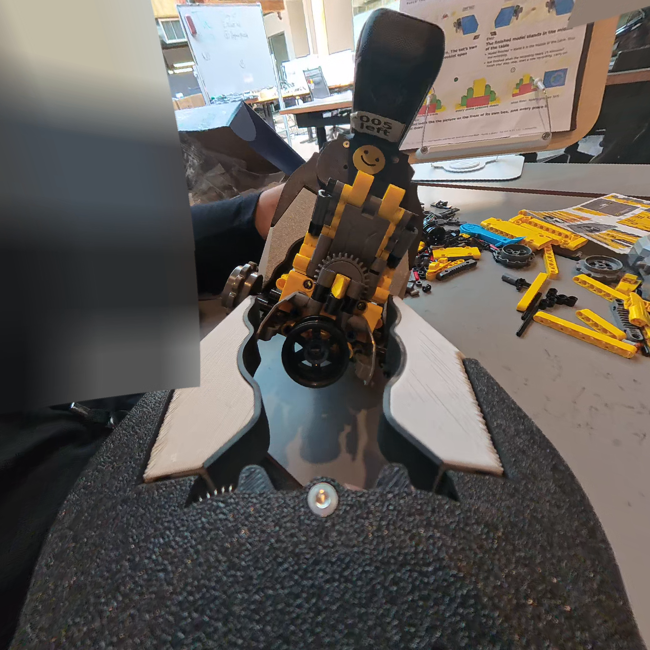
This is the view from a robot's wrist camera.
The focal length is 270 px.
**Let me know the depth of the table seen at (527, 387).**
approximately 0.216 m

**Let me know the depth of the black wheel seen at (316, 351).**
approximately 0.132 m

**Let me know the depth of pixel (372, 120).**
approximately 0.192 m

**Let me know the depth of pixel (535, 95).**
approximately 0.452 m

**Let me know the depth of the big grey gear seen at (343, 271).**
approximately 0.137 m

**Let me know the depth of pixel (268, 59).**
approximately 2.888 m

